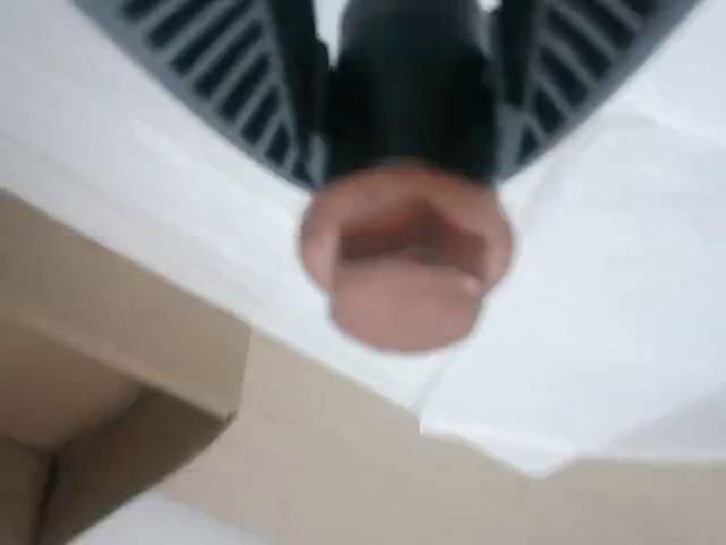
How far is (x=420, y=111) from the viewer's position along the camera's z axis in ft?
0.44

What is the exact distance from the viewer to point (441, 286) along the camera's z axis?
10.9cm

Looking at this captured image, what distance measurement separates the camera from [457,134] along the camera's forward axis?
0.13 meters

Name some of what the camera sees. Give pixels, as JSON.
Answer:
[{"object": "bolt", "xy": [403, 256]}, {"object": "black sleeve", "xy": [408, 91]}]

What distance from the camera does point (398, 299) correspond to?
11.1 centimetres

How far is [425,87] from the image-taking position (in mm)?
136
